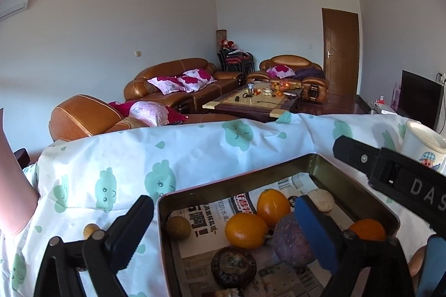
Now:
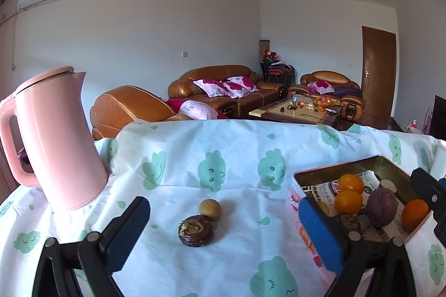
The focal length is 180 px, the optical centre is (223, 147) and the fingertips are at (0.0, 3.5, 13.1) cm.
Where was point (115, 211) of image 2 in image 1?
[35, 235]
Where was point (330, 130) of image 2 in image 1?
[243, 125]
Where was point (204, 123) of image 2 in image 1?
[100, 138]
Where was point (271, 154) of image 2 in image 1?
[158, 167]
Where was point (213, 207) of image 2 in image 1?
[90, 233]
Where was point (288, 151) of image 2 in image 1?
[177, 162]
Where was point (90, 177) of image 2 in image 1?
[21, 204]
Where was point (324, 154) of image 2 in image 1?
[228, 160]
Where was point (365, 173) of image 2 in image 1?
[293, 178]
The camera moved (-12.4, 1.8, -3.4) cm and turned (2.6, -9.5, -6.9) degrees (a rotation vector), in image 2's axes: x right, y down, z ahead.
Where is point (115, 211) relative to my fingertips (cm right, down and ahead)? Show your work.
Same point in image 1: (35, 235)
Lens distortion: too large to triangulate
Depth by eye ≈ 19.8 cm
Right of the camera ≈ -14.4 cm
Down from the camera ≈ 8.6 cm
From the fingertips = (right, down, depth) − fingertips = (-14.4, 8.6, 19.8) − (0.0, 3.5, 13.1) = (-14.4, 5.1, 6.7) cm
Would closing now pinch that exact spot? no
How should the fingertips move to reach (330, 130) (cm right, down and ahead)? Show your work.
Same point in image 1: (243, 125)
Lens distortion: too large to triangulate
Depth by eye ≈ 29.3 cm
Right of the camera ≈ 20.0 cm
Down from the camera ≈ -3.2 cm
From the fingertips = (right, down, depth) − fingertips = (20.0, -3.2, 29.3) − (0.0, 3.5, 13.1) = (20.0, -6.7, 16.2) cm
Would closing now pinch that exact spot? no
